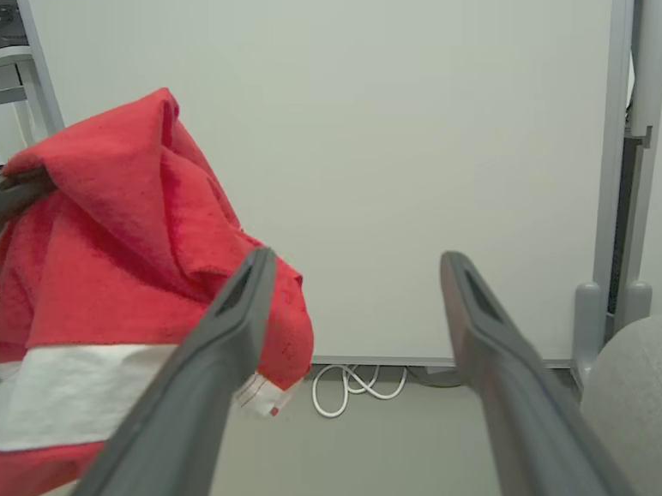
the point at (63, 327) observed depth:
15.6cm.
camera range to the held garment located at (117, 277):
16.5cm.
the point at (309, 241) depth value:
80.1cm.
